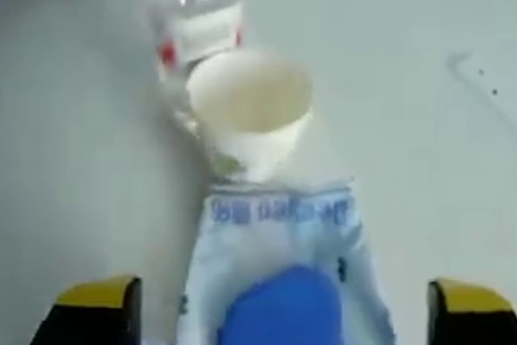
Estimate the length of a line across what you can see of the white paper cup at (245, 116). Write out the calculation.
Actual span ≈ 6.3 cm
Endpoints: (199, 128), (310, 100)
Span in pixels = √((310 − 199)² + (128 − 100)²) = 114 px
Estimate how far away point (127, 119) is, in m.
0.27
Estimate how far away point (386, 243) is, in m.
0.23
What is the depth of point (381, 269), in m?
0.22
